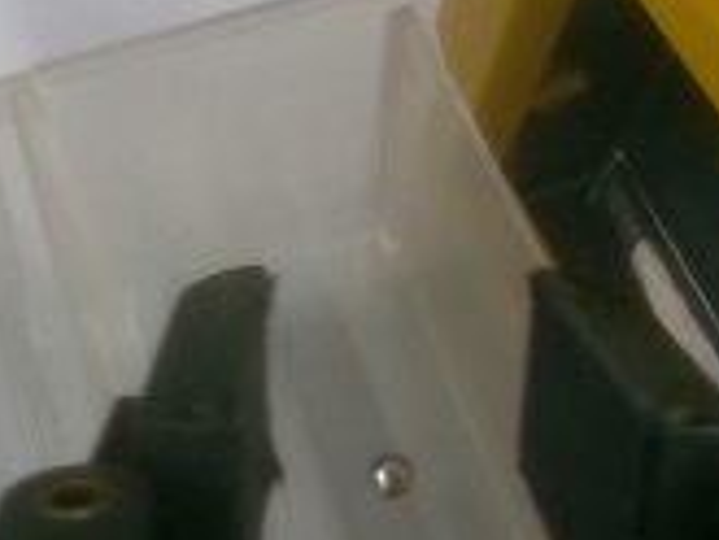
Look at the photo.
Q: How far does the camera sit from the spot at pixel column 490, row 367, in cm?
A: approx. 24.1 cm
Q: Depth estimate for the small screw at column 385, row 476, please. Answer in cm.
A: approx. 22.7 cm
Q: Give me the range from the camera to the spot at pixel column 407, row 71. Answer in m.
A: approx. 0.171 m
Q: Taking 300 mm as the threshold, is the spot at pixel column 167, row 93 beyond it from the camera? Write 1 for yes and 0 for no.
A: 0
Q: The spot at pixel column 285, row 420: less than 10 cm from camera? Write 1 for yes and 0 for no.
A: 0
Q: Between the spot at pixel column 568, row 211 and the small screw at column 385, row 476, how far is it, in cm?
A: approx. 8.1 cm
